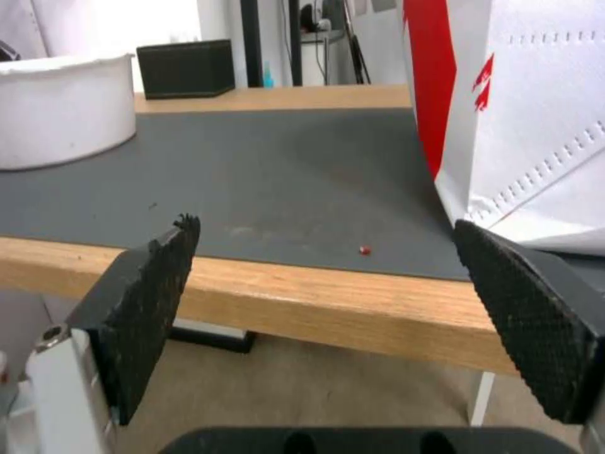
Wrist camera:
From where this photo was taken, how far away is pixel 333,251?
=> Close to 24.6 centimetres.
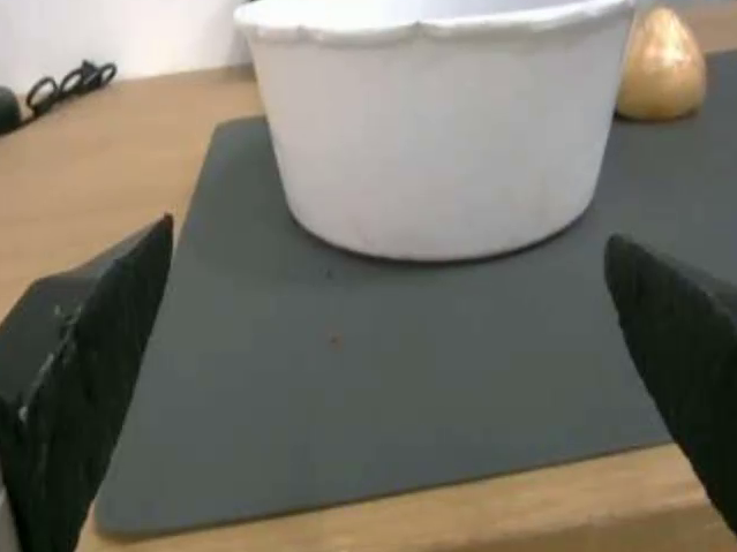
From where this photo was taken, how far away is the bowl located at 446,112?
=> Close to 25.7 centimetres.
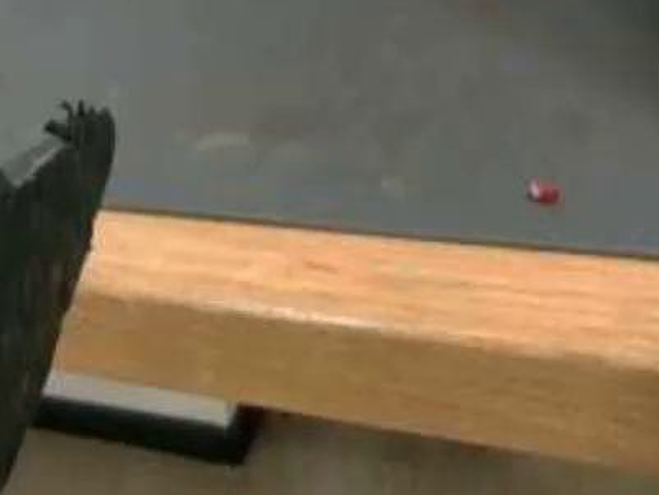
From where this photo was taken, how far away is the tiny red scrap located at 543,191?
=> Close to 23.6 centimetres.
